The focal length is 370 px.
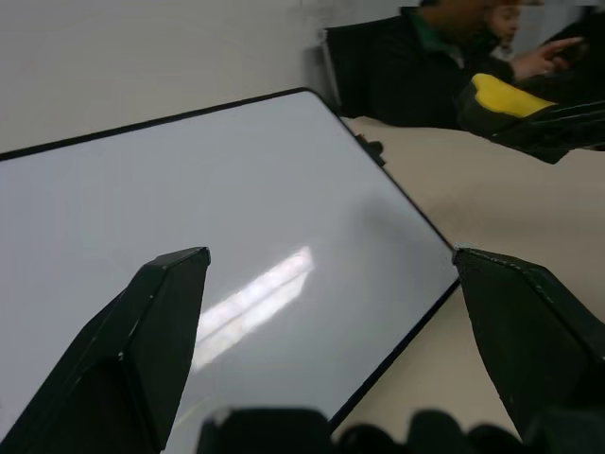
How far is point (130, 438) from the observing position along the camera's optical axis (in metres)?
0.064

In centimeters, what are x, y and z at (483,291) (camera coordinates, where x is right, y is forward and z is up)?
(4.5, 9.0, -1.6)

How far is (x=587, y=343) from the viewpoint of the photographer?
2.37 inches

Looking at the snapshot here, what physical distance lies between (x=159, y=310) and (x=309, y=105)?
0.265m

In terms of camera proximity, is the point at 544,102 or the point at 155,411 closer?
the point at 155,411

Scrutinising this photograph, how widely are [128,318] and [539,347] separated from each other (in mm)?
75

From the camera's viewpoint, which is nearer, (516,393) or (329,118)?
(516,393)

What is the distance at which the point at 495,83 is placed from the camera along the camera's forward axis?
201 millimetres

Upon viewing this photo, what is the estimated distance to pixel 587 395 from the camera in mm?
60

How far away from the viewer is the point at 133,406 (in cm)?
6.3

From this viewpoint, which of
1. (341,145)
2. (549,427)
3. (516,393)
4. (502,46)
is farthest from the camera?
(502,46)

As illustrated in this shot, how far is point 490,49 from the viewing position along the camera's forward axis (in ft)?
2.908

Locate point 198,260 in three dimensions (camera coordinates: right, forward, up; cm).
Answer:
(-2.7, 9.9, -0.8)

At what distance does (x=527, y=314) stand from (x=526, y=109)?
156mm

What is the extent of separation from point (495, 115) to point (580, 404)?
172 mm

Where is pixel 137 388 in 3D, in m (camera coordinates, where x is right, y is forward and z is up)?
(-0.027, 0.062, -0.027)

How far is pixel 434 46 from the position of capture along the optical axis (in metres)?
0.858

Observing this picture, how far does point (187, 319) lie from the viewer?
8.6 centimetres

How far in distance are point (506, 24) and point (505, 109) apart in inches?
35.03

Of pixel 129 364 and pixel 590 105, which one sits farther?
pixel 590 105

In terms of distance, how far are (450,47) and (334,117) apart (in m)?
0.735

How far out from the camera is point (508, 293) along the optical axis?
7.9cm

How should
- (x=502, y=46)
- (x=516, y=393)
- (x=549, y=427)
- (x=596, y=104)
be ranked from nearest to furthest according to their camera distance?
(x=549, y=427)
(x=516, y=393)
(x=596, y=104)
(x=502, y=46)
